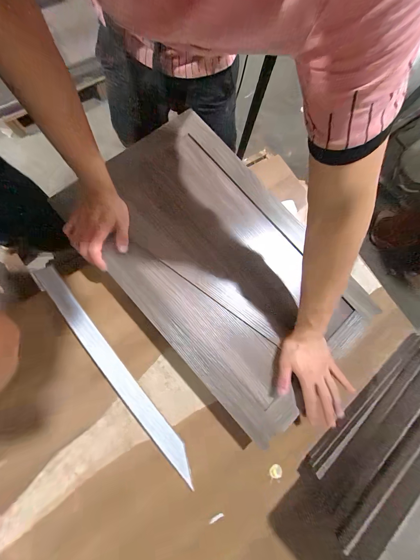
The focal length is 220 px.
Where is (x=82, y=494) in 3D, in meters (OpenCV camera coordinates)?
(-0.285, 0.478, 0.481)

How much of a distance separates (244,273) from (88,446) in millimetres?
463

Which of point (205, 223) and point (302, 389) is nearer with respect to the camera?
point (302, 389)

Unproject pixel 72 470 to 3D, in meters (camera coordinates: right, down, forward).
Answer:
(-0.261, 0.362, 0.410)

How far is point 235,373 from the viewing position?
43.1cm

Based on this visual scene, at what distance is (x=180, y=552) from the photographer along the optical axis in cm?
45.3

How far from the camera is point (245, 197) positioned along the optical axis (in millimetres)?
490

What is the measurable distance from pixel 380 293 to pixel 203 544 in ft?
2.291

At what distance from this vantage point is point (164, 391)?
45.6 centimetres

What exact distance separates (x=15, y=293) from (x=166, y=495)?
1.848ft

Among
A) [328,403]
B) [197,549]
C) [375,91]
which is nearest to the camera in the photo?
[375,91]

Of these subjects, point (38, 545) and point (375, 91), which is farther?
point (38, 545)

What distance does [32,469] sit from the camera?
405 mm

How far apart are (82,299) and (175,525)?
0.536 meters

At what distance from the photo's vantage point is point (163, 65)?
19.08 inches

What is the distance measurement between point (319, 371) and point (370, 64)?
0.419 meters

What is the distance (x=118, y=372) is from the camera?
17.20 inches

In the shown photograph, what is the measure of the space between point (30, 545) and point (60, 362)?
33.7 cm

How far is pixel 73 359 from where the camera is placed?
18.11 inches

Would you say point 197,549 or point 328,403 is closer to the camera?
point 328,403

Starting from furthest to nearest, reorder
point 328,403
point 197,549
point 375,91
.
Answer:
point 197,549 → point 328,403 → point 375,91

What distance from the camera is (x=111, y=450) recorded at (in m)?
0.426

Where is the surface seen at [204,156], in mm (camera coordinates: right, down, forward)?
(-12, -292, 510)
